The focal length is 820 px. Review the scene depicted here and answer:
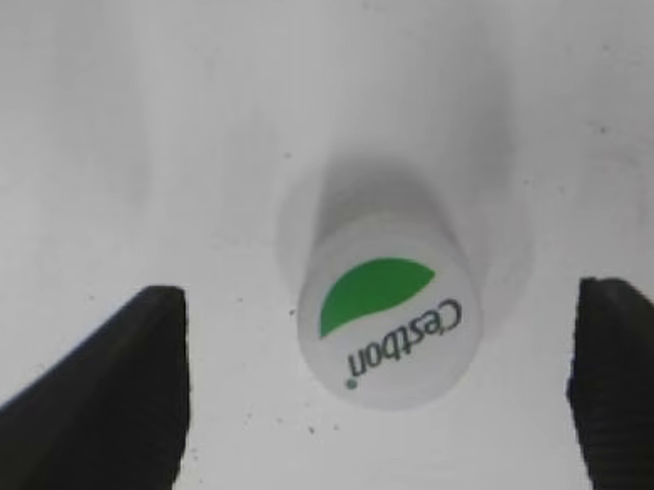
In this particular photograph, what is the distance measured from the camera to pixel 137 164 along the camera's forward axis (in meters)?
0.137

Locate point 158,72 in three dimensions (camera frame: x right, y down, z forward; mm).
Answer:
(-27, -28, 132)

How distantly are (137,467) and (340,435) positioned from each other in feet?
0.174

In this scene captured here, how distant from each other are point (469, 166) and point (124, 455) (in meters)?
0.068

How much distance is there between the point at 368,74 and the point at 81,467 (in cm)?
7.2

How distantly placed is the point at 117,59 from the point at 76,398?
0.203 feet

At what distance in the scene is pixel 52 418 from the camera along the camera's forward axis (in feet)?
0.287

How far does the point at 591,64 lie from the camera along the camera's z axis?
12.7 cm

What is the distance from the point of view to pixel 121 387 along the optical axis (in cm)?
9.7

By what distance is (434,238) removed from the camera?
13.2 centimetres

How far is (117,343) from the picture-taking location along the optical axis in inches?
4.00

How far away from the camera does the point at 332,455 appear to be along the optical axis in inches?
5.95

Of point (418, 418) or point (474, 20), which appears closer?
point (474, 20)

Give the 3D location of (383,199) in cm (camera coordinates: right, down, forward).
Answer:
(0.9, -0.7, 13.6)

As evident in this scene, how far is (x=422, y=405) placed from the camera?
0.136 metres

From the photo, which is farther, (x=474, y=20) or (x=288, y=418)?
(x=288, y=418)

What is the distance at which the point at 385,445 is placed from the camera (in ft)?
0.492

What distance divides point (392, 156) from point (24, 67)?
60mm

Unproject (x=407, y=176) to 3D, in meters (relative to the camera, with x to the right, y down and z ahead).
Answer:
(0.013, -0.011, 0.135)

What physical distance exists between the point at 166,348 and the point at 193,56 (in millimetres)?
47

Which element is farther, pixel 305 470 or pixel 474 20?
pixel 305 470
